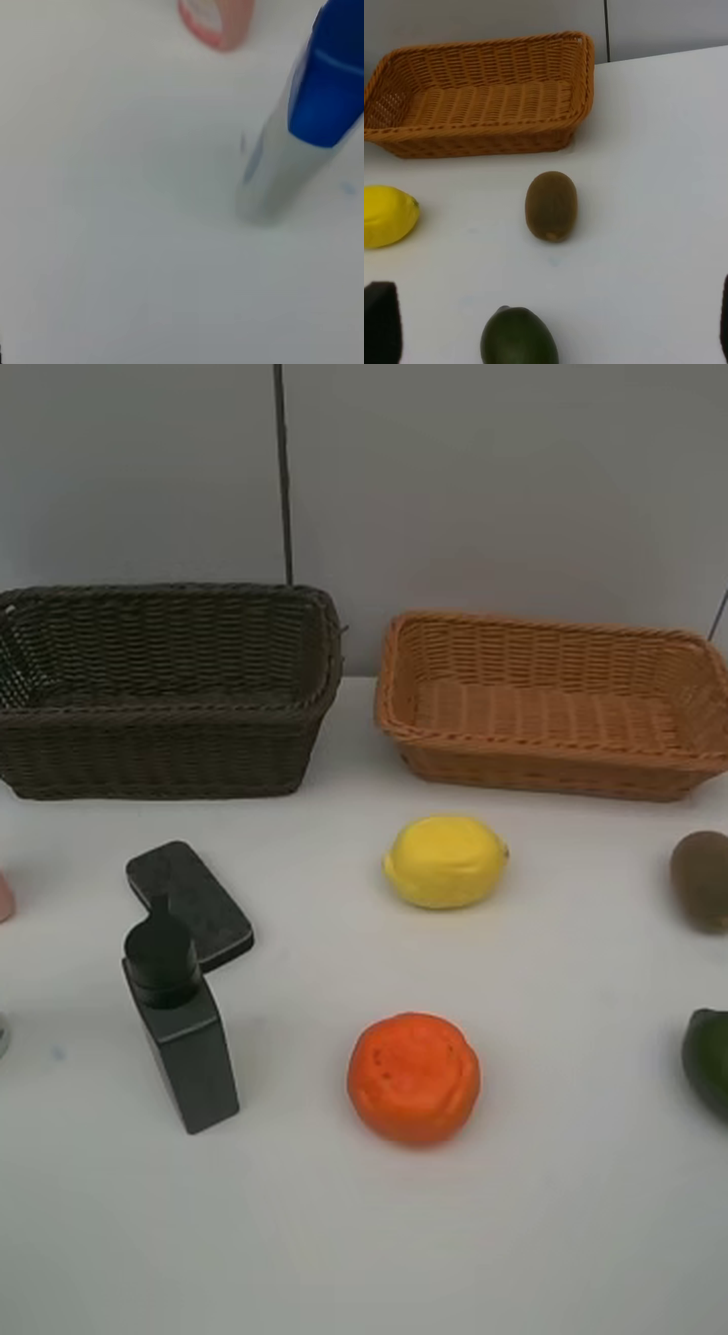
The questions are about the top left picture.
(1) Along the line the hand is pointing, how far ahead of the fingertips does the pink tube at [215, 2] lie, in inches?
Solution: 10.5 inches
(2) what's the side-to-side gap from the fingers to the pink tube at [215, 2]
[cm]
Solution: 2.1 centimeters to the right
